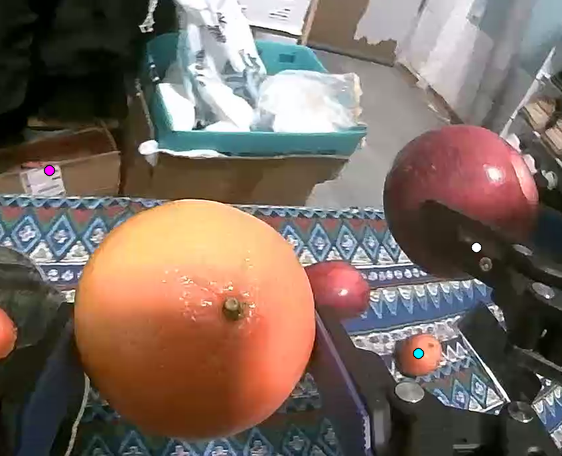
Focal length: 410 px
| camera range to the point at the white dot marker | 124 mm |
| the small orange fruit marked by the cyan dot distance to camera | 390 mm |
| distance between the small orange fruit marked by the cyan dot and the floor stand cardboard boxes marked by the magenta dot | 648 mm |
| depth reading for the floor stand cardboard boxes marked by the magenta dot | 641 mm |
